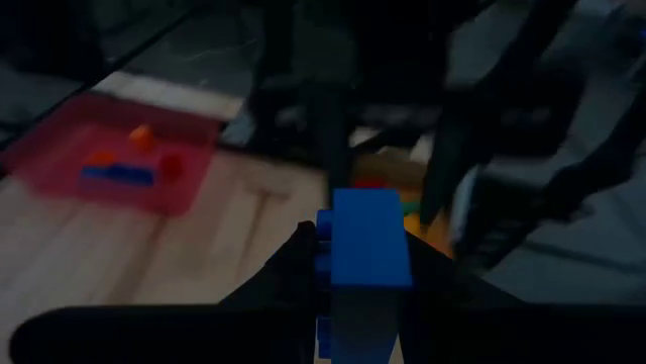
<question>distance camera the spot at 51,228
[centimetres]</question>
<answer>~45.5 centimetres</answer>
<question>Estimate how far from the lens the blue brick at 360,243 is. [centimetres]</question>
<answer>~8.2 centimetres</answer>
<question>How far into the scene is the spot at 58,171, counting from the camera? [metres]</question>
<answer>~0.523 metres</answer>
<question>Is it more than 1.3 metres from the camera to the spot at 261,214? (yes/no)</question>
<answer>no</answer>
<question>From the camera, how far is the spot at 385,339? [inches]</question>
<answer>~3.4 inches</answer>
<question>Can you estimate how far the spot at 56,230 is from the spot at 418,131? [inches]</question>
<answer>~20.1 inches</answer>
